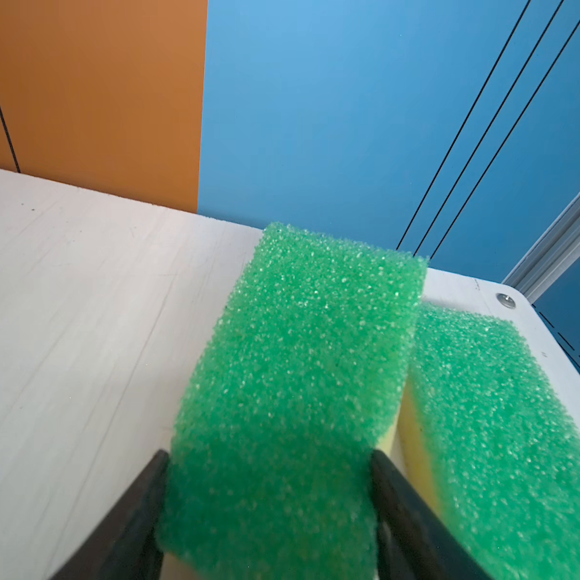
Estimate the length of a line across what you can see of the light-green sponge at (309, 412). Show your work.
True size ≈ 5.8 cm
Edge pixels: (186, 391), (389, 426)
Size in pixels = √((389 − 186)² + (426 − 391)²) = 206 px
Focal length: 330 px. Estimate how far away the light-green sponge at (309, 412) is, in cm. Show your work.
Distance from the camera = focal length × true size ÷ size in pixels = 330 × 5.8 ÷ 206 = 9.3 cm
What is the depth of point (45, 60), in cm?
30.9
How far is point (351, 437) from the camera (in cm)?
8.9
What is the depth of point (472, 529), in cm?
10.0
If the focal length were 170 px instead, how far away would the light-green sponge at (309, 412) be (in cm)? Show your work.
Distance from the camera = focal length × true size ÷ size in pixels = 170 × 5.8 ÷ 206 = 4.8 cm
